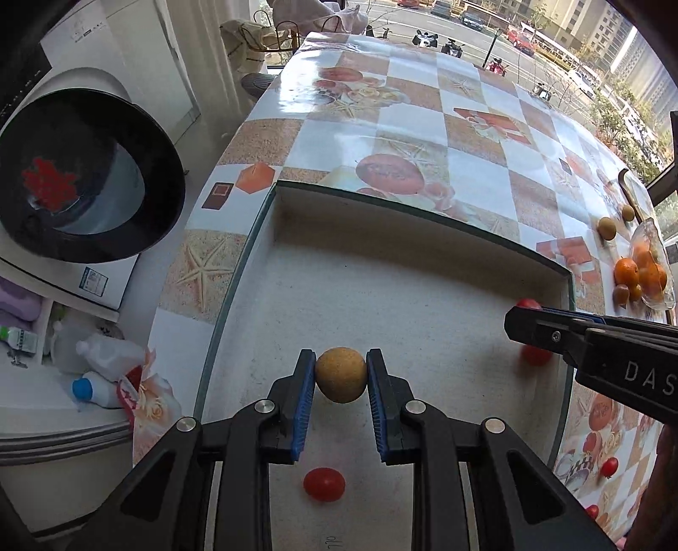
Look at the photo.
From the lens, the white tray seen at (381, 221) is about 15.1 cm away.
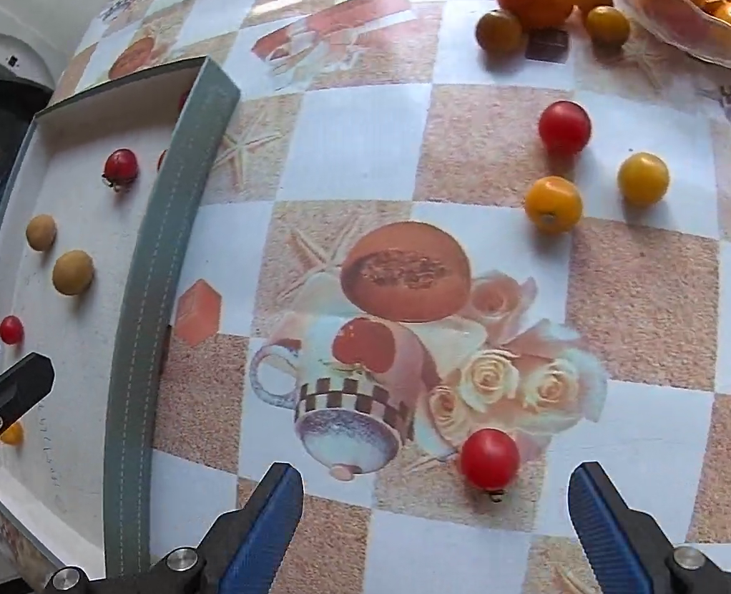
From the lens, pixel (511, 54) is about 18.2 cm away.
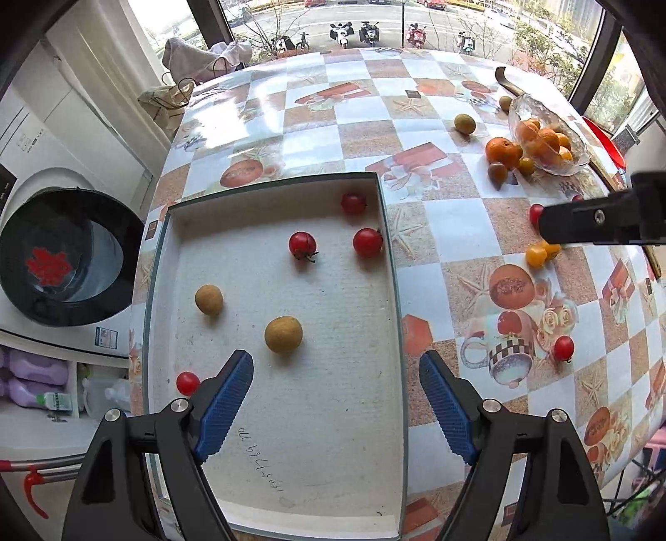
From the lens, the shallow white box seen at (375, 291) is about 20.1 cm away.
